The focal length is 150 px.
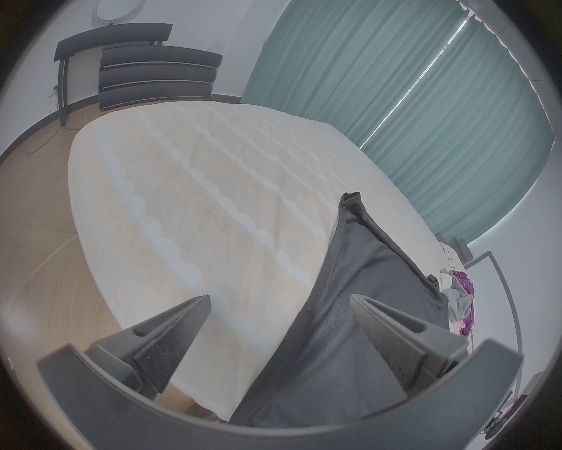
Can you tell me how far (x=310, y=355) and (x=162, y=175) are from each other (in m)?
0.237

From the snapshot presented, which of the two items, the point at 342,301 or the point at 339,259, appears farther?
the point at 339,259

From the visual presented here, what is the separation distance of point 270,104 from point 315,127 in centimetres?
138.8

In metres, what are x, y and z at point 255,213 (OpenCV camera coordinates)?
(-0.030, -0.013, 0.176)

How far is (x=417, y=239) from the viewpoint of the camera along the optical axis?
1.705ft

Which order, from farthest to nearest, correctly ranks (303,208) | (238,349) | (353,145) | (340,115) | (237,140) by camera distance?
(340,115)
(353,145)
(237,140)
(303,208)
(238,349)

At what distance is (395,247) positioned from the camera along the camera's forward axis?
0.305 meters

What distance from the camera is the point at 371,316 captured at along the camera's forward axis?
6.3 cm

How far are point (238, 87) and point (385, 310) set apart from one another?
2.395 metres

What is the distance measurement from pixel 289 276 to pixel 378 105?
1.702 metres

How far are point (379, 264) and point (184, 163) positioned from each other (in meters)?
0.340

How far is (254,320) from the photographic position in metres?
0.114

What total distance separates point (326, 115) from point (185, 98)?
4.952ft

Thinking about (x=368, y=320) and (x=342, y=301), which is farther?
(x=342, y=301)

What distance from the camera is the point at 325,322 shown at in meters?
0.131

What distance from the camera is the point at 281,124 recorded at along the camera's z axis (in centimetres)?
43.5

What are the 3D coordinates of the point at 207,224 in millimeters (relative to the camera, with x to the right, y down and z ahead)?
(-72, 0, 140)

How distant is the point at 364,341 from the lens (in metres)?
0.138

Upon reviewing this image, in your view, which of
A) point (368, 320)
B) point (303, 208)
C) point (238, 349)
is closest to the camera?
point (368, 320)

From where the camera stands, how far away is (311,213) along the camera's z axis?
0.229 m

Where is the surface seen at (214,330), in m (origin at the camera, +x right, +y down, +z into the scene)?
(-0.050, 0.081, 0.096)

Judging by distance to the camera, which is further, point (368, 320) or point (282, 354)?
point (282, 354)

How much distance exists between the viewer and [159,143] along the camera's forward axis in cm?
16.1
